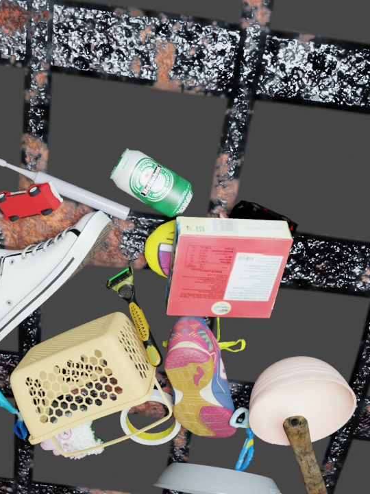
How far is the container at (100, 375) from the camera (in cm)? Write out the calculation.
Endpoints: (21, 416), (154, 366)
True size ~ 20.0 cm
Size in pixels = sqrt((154 - 21)**2 + (416 - 366)**2) = 142 px
Focal length ~ 630 px
Distance from the camera = focal length * true size / size in pixels = 630 * 20.0 / 142 = 88.7 cm
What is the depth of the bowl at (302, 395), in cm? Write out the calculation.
Endpoints: (249, 400), (356, 400)
True size ~ 15.3 cm
Size in pixels = 356 - 249 = 107 px
Distance from the camera = focal length * true size / size in pixels = 630 * 15.3 / 107 = 90.1 cm
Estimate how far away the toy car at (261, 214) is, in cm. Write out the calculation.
Endpoints: (232, 207), (297, 226)
True size ~ 8.9 cm
Size in pixels = sqrt((297 - 232)**2 + (226 - 207)**2) = 68 px
Distance from the camera = focal length * true size / size in pixels = 630 * 8.9 / 68 = 82.5 cm
